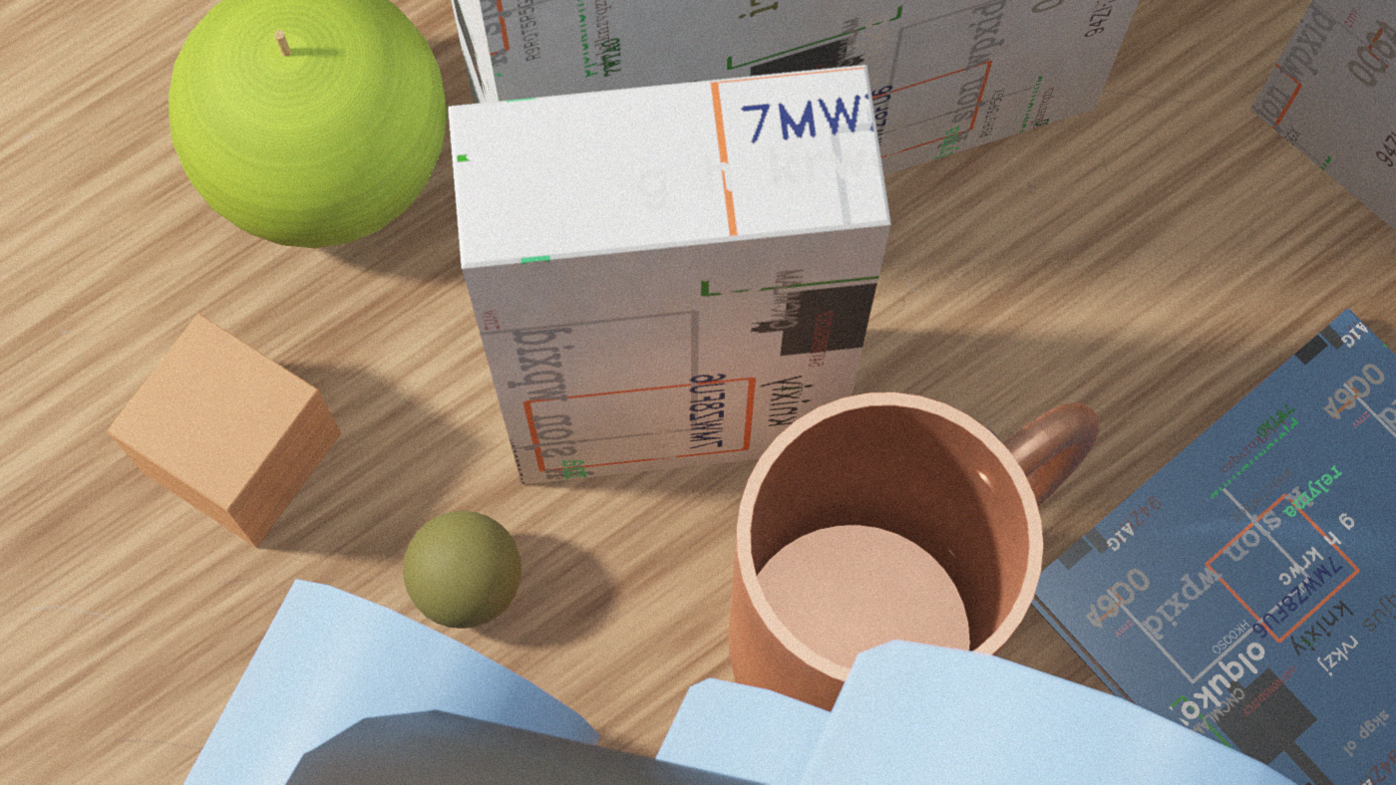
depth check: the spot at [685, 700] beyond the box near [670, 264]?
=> no
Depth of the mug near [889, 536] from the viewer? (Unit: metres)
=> 0.594 meters
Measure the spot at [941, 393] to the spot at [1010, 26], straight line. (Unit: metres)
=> 0.109 meters
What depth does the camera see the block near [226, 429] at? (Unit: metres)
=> 0.566 meters
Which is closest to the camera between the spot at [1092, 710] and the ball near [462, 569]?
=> the spot at [1092, 710]
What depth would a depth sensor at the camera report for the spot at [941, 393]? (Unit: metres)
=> 0.612 meters
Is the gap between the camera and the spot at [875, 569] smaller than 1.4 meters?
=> yes
